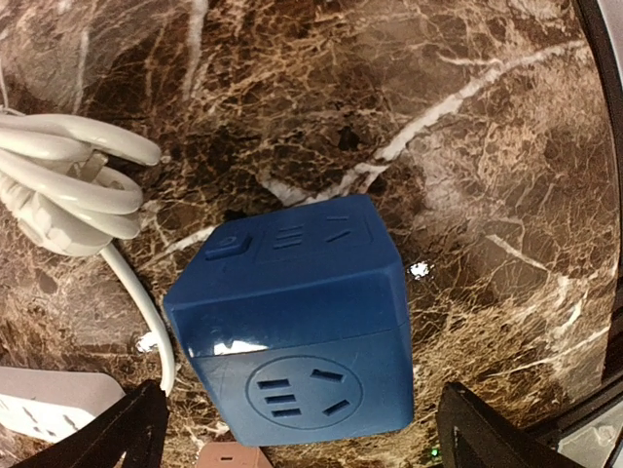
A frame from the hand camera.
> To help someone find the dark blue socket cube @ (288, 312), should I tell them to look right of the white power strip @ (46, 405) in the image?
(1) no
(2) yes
2
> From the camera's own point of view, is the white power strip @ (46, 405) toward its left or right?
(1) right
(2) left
2
